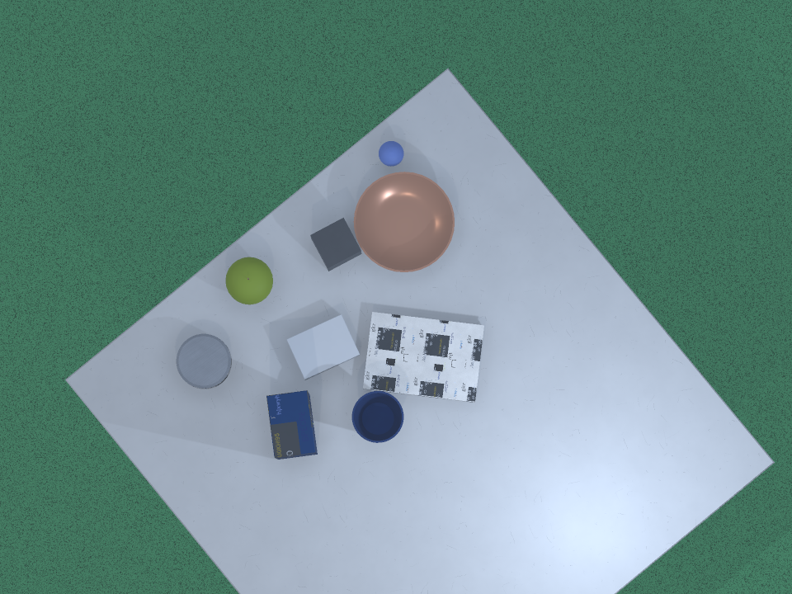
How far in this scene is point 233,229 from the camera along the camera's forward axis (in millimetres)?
5328

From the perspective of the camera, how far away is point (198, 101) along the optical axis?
17.537ft

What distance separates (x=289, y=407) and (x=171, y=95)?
3.265 ft

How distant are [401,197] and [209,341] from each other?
37.6 centimetres

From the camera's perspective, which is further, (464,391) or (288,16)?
(288,16)

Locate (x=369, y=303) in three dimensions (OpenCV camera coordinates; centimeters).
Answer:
(-4.2, 1.0, 470.5)

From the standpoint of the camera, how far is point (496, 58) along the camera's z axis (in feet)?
17.562

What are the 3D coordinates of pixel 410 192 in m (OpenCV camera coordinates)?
(0.023, -0.164, 4.710)

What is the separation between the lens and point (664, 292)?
5.323 meters

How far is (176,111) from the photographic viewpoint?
534.4cm

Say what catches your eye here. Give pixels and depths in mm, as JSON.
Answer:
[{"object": "box", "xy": [322, 346], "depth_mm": 4673}, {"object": "ball", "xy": [391, 153], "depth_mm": 4682}]

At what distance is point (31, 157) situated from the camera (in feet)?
17.509

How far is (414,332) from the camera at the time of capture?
4.684m

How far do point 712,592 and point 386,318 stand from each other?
0.959 m

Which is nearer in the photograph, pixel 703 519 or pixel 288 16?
pixel 703 519

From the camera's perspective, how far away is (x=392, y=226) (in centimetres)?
471.0

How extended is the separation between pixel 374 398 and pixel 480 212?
1.114ft
